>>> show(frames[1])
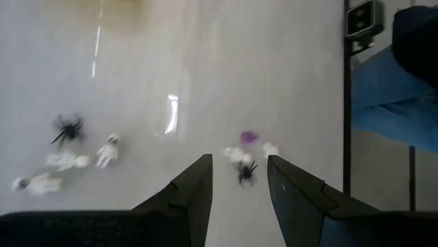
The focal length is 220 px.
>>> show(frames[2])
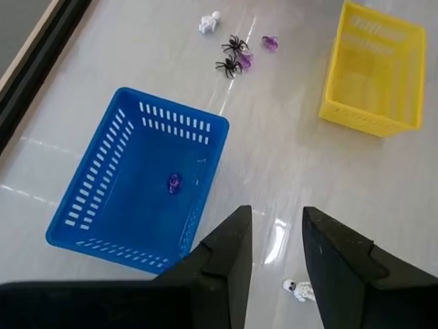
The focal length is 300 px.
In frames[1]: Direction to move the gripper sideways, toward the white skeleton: left.
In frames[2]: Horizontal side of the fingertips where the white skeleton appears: right
